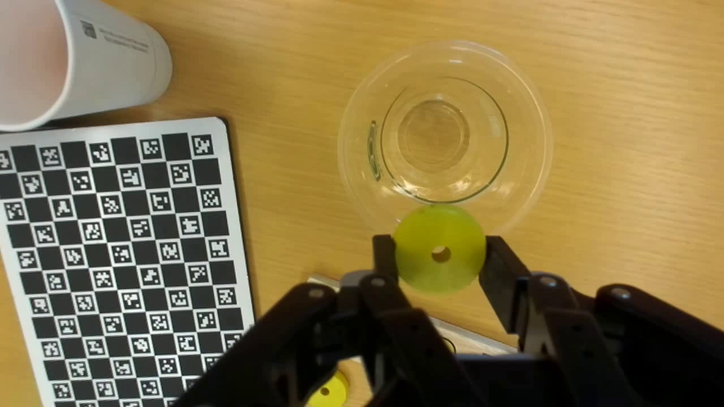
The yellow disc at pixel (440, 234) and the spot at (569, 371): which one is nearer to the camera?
The spot at (569, 371) is in front.
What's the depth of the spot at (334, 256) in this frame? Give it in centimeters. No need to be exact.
32 centimeters.
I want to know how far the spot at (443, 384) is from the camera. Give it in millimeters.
Depth: 77 millimeters.
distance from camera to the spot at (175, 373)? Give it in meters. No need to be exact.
Somewhere near 0.35 meters.
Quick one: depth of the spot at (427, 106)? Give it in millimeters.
Depth: 285 millimeters.
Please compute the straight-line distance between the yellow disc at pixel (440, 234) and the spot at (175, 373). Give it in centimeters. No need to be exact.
It comes to 30 centimeters.
